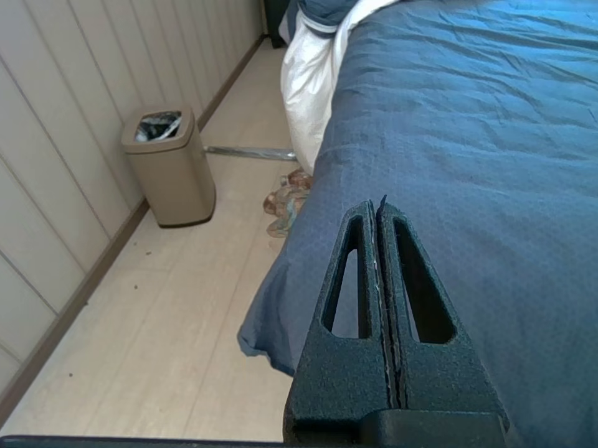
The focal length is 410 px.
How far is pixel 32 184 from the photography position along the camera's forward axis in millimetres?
835

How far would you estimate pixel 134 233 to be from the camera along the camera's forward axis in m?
1.108

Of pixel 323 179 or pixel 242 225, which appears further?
pixel 242 225

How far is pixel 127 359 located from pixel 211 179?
0.509m

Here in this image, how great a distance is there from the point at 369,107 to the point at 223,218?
698 millimetres

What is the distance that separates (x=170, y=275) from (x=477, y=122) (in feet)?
2.573

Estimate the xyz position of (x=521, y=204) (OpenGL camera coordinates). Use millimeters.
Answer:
(205, 18, -355)

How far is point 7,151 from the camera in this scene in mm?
786

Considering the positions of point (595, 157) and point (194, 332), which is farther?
point (194, 332)

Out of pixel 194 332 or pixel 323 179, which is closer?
pixel 323 179

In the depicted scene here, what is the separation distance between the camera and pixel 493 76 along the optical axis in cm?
52.7

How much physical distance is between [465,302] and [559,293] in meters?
0.078

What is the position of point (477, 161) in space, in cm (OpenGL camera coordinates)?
(18.2, 6.4, -39.7)

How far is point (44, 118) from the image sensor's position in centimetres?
84.8

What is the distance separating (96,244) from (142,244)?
10.8 centimetres

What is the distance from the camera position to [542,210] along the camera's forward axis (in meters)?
0.348

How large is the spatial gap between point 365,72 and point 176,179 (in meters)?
0.607

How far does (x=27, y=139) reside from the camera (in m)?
0.820

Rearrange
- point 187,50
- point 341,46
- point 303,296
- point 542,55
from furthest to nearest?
point 187,50 > point 341,46 > point 542,55 > point 303,296

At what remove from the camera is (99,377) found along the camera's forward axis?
2.754 feet

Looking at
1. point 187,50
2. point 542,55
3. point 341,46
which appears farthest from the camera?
point 187,50

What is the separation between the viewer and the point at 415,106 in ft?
1.583

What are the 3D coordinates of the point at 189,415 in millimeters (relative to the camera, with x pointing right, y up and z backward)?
(-201, -355, -758)
